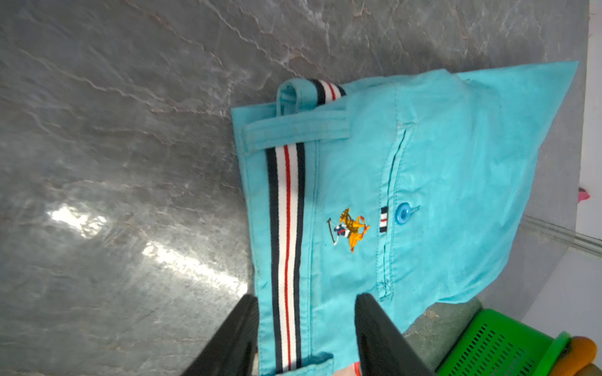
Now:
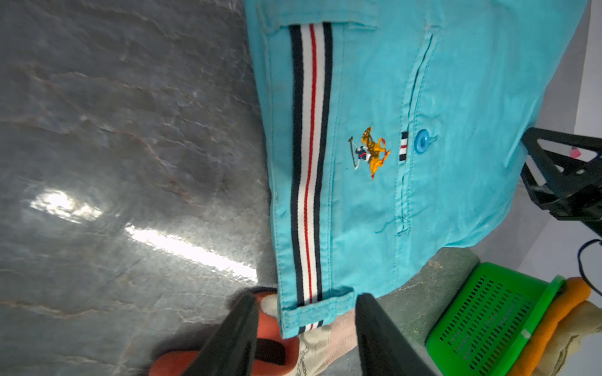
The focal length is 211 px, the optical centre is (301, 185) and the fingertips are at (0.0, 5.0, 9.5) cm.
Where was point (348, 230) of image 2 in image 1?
[327, 300]
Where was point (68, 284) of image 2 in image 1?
[62, 352]
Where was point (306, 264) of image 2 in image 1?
[285, 332]
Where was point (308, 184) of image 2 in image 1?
[287, 261]
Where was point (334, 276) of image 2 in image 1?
[313, 343]
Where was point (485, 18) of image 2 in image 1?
[460, 107]
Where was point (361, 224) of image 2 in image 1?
[341, 294]
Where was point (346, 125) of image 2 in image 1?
[323, 211]
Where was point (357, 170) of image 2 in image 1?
[337, 245]
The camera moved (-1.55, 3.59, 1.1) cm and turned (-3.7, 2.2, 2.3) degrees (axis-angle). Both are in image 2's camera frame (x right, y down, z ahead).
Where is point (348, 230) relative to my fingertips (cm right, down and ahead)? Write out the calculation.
Same point in image 1: (327, 300)
Lens distortion: small, but non-square pixels can throw off triangulation
Estimated depth ≈ 15.7 cm
Right of the camera ≈ 3.5 cm
Down from the camera ≈ 3.1 cm
Offset = (right, down, depth) - fingertips = (3.5, 3.1, 15.7) - (0.0, 5.0, 9.5) = (3.5, -1.9, 6.2) cm
If I closed now, would that point be between the fingertips? no
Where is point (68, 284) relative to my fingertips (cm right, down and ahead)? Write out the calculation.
Same point in image 1: (62, 352)
Lens distortion: small
Corrected for the turn = (62, 352) rotated by (3.7, -2.2, -2.3) degrees = (62, 347)
Shift in y = 347 - 284 = 63 px
Pixels from centre = 347 - 185 = 162 px
Depth = (focal length × move down - pixels from centre × move ahead) / shift = (211 × 3.59 - 162 × 1.1) / 63 = (757.49 - 178.2) / 63 = 579.29 / 63 = 9.2 cm
Right of the camera ≈ -10.2 cm
Down from the camera ≈ 4.0 cm
Offset = (right, down, depth) - fingertips = (-10.2, 4.0, 9.2) - (0.0, 5.0, 9.5) = (-10.2, -1.0, -0.3) cm
If I closed now, would that point be between the fingertips? no
